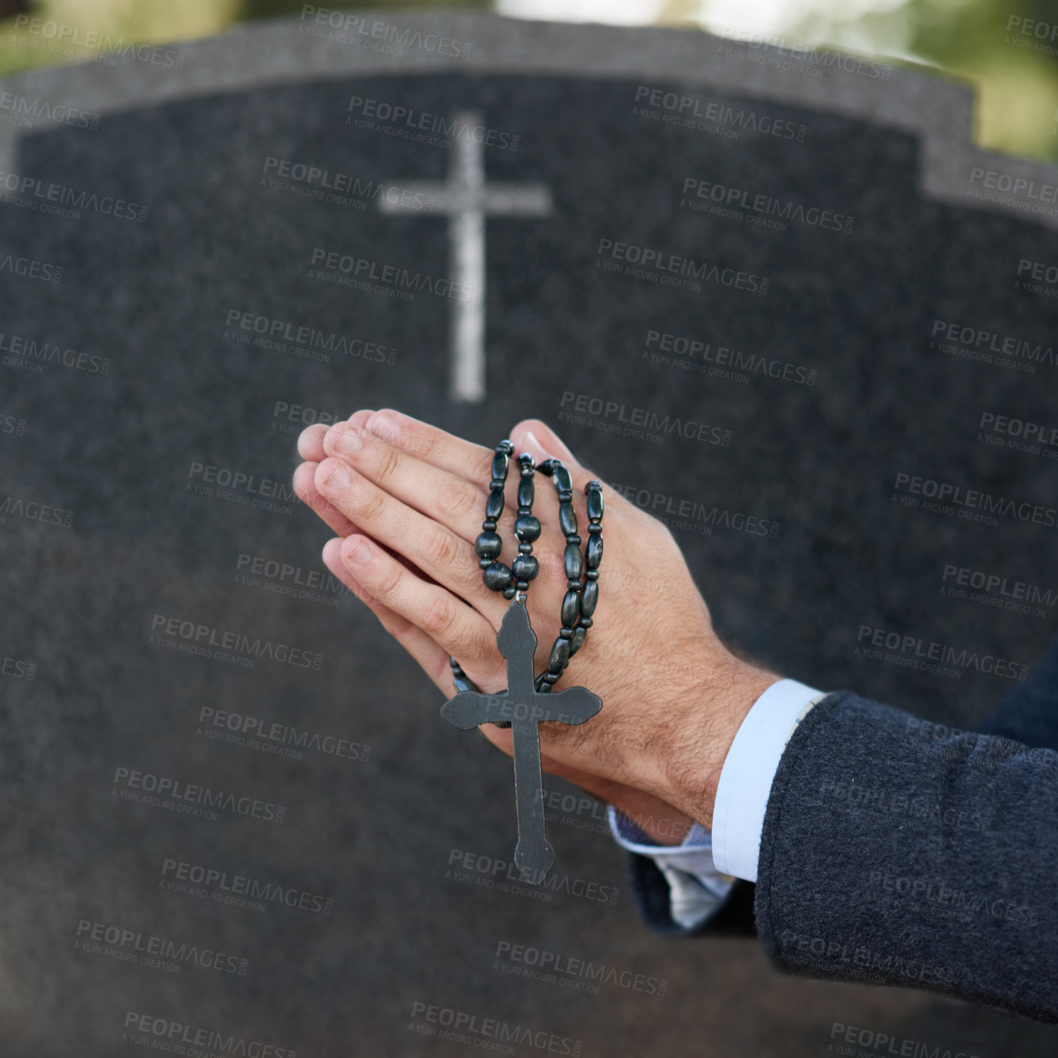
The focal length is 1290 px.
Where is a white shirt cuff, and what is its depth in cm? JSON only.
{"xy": [754, 774], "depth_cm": 38.4}
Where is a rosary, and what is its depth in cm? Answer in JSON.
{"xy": [524, 641], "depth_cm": 39.6}
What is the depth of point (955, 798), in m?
0.363
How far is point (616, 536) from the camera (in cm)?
42.2
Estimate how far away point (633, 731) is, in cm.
41.4
